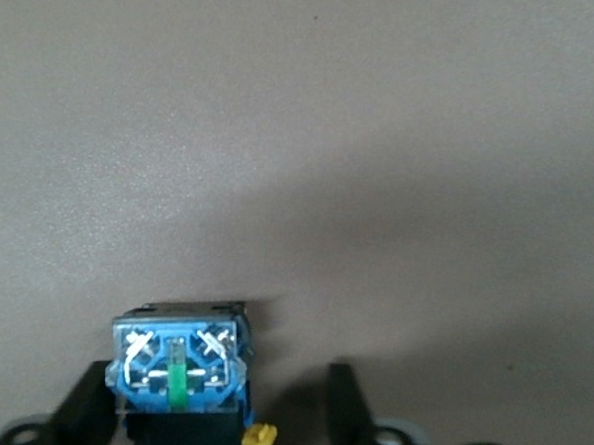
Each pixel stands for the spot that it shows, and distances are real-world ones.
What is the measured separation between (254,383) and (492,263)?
82mm

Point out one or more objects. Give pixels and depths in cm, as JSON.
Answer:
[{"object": "dark button", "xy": [175, 370], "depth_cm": 13.2}]

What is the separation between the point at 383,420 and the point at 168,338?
0.219 feet

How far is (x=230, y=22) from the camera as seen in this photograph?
0.515ft

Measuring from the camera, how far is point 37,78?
6.22 inches

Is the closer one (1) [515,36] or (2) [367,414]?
(2) [367,414]

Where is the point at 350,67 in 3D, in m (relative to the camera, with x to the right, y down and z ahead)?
(0.016, -0.048, 0.157)

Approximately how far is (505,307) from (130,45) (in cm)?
14.3

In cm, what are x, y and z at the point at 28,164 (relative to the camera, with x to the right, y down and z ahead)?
(-8.8, -1.9, 15.9)

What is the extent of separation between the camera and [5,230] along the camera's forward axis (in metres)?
0.160

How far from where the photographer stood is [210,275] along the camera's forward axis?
16.0 cm

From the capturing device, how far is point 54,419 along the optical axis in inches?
4.74

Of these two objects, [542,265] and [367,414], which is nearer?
[367,414]

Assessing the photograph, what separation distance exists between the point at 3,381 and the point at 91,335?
0.034 meters

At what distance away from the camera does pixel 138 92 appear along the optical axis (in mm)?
158

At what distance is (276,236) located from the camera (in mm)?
159

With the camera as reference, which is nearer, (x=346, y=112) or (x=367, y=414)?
(x=367, y=414)

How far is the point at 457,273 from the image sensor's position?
0.521 ft
